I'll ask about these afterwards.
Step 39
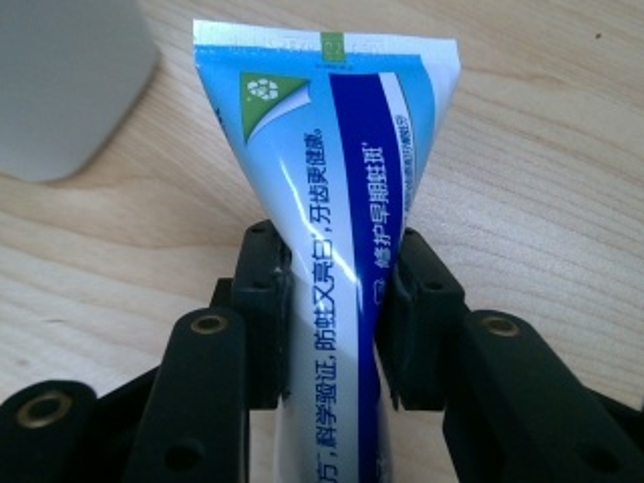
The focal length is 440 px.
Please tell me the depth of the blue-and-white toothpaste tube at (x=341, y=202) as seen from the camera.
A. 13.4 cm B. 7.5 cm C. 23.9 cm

B

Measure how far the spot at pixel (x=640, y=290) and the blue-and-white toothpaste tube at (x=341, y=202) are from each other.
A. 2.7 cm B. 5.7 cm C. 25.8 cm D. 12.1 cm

D

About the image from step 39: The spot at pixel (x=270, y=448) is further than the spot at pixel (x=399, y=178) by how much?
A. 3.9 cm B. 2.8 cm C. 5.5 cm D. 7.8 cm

A

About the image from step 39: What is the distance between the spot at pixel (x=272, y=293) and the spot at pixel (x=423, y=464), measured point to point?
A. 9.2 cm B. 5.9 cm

A

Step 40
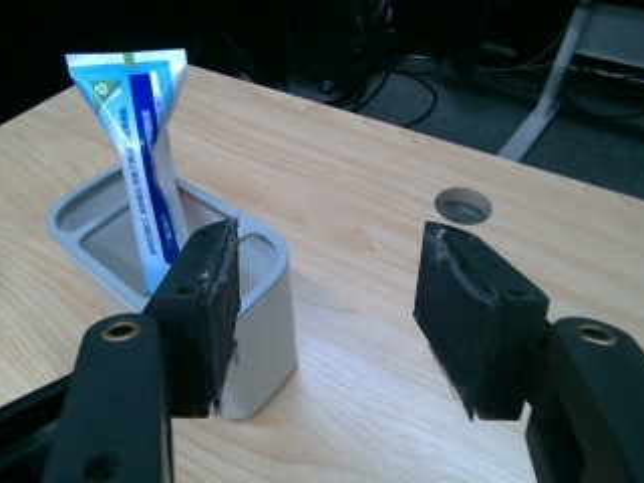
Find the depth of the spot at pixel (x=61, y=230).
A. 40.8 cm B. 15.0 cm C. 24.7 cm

C

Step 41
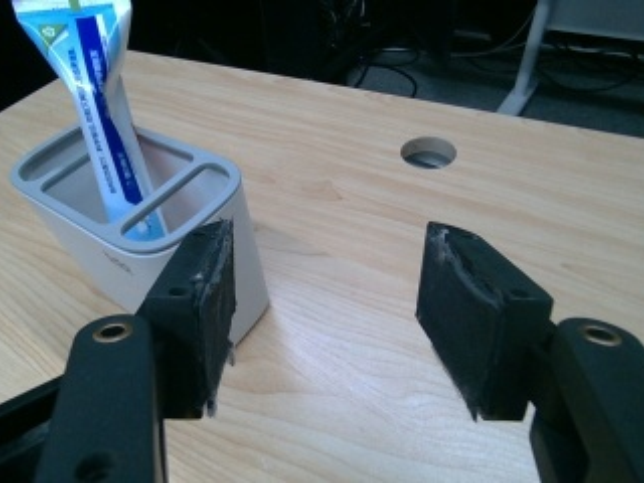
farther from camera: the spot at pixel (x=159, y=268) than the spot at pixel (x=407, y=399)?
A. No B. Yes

A

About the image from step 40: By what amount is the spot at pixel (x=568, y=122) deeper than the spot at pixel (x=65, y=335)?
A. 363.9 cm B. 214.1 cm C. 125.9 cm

C

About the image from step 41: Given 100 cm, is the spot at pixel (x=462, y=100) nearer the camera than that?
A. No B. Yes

A

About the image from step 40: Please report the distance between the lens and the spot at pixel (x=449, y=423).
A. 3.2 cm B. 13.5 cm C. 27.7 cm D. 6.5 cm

C

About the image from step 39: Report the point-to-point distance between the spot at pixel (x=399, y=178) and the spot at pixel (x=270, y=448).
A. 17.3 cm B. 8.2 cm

B

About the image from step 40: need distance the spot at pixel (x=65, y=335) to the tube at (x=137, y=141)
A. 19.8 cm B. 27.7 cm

A

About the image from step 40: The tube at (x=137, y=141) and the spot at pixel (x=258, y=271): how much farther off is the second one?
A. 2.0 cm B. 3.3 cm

B

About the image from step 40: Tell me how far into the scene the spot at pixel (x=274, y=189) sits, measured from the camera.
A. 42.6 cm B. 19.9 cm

A

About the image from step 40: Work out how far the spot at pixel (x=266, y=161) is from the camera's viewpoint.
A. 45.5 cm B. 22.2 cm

A

